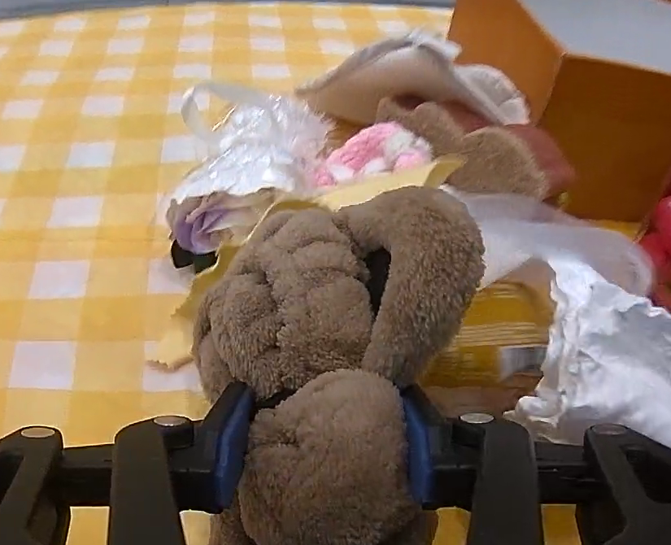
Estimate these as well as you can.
[request] At which pixel can you see a brown plush, and how far away, in cm?
[reply] (335,294), 13.9 cm
[request] does the point at (607,484) sit further than 4 cm away from the lens
Return a boolean.
[reply] True
[request] Report the depth value at the point at (598,103). Answer in cm. Tell me briefly.
[reply] Close to 31.6 cm.
